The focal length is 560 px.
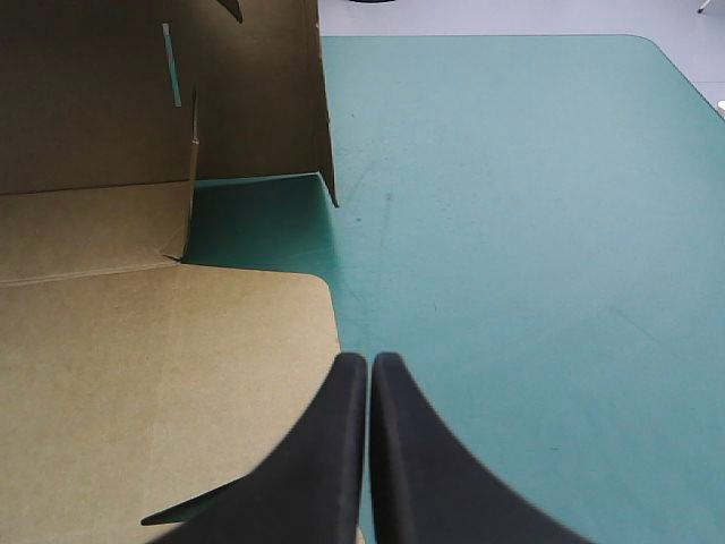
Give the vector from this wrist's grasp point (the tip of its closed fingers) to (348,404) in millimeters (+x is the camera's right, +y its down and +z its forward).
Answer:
(-3, -5, -28)

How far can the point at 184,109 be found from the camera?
0.403 metres

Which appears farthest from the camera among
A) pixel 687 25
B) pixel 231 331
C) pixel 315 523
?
pixel 687 25

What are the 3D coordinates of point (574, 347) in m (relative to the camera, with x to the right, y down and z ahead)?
(0.126, 0.060, 0.331)

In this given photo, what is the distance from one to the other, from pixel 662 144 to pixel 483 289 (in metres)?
0.264

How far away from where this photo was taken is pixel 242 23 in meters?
0.367

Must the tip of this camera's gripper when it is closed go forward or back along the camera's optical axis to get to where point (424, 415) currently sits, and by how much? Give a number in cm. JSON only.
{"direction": "back", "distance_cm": 3.1}

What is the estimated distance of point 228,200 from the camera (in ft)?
1.460

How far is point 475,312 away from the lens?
35.1 centimetres

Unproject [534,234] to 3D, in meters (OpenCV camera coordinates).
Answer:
(0.126, -0.008, 0.409)

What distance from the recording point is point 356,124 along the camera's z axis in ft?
1.765

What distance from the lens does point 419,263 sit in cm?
38.5

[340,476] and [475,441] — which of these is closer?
[340,476]

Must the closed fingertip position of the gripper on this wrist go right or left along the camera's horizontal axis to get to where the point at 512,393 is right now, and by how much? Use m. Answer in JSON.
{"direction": "right", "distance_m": 0.081}

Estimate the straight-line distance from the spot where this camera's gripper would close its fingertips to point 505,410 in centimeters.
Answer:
19.9

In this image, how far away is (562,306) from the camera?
1.166 feet

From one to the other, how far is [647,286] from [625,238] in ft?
0.159

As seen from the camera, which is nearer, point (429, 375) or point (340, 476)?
point (340, 476)

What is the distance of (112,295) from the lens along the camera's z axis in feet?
1.190

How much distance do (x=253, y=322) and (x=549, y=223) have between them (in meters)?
0.229

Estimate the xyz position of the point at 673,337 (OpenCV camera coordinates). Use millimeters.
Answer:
(187, 55, 338)

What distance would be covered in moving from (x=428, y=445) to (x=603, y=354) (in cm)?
28.0

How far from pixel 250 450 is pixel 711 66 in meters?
0.661

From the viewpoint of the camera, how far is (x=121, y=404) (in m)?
0.301

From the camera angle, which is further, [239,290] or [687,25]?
[687,25]

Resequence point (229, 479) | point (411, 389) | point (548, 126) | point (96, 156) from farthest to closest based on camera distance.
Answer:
point (548, 126) → point (96, 156) → point (229, 479) → point (411, 389)

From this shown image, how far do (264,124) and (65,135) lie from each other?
14.0cm
